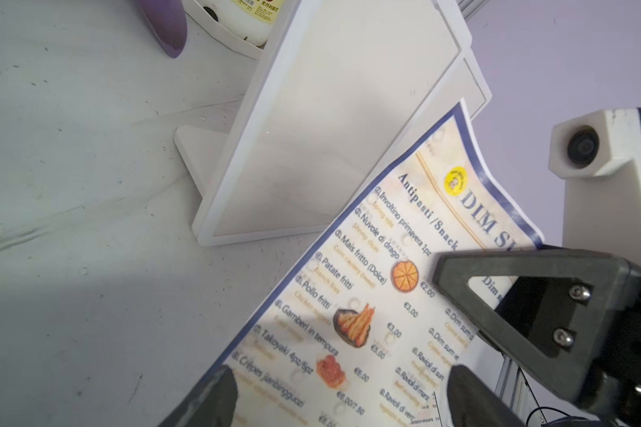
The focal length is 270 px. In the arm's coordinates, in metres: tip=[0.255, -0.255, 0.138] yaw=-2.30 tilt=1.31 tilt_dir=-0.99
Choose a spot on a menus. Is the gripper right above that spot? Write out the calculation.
Menus: at (342, 353)
Going straight down, the gripper lands at: (272, 402)
Gap right in the picture ≈ 0.018 m
Gap up in the picture ≈ 0.017 m
Picture right, in the arm's axes = (cos(yaw), sin(yaw)) = (cos(-2.30), sin(-2.30)) = (-0.666, -0.746)
Picture up, in the arm's axes = (-sin(yaw), cos(yaw)) = (0.746, -0.666)
Move = gap right × picture right + gap up × picture up = 0.018 × (-0.666, -0.746) + 0.017 × (0.746, -0.666) = (0.001, -0.025) m
Target = tip + move = (0.255, -0.255) + (0.001, -0.025) = (0.256, -0.280) m
Distance to move = √(0.001² + (-0.025)²) = 0.025 m
Lined up (within 0.02 m)? 0.025 ≥ 0.02, so no
